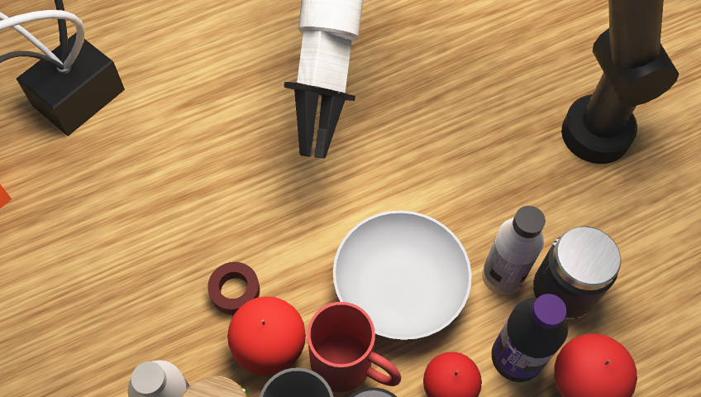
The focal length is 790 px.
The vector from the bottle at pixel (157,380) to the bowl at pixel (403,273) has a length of 0.310 m.
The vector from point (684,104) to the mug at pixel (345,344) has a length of 0.546 m.
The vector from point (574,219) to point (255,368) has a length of 0.419 m.
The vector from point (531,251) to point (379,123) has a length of 0.291 m.
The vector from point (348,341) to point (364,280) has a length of 0.074 m.
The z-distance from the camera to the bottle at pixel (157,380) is 0.721 m.
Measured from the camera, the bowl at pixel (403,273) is 0.902 m away.
